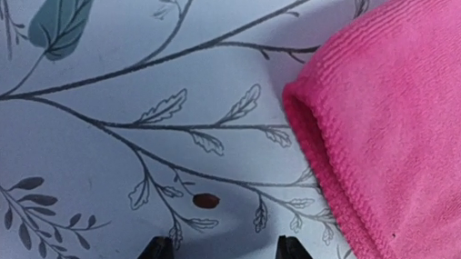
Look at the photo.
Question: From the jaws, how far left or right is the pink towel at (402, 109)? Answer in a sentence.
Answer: Measured sideways from the fingers, the position of the pink towel at (402, 109) is 2.3 in right.

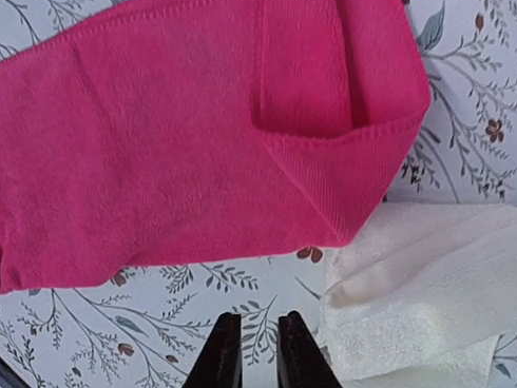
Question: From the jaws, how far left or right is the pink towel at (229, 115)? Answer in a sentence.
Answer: Measured sideways from the fingers, the position of the pink towel at (229, 115) is 0.5 in left.

